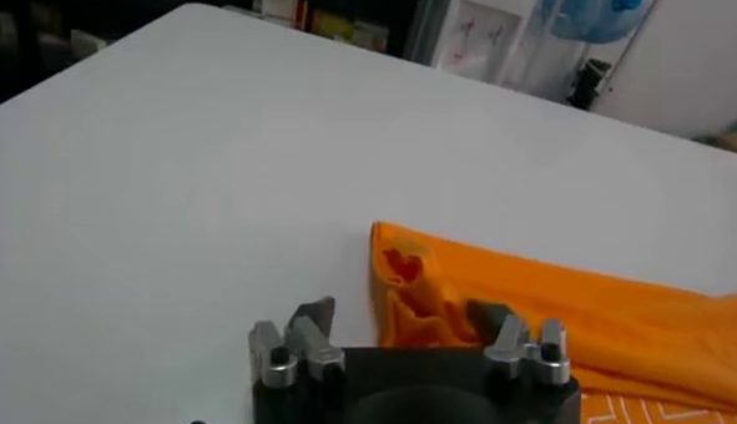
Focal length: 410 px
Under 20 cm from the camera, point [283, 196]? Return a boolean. false
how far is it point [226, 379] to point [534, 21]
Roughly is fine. 173 cm
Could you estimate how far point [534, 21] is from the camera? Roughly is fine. 155 cm
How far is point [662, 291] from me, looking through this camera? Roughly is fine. 30 cm
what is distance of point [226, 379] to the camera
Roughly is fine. 19 cm
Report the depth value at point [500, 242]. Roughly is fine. 32 cm
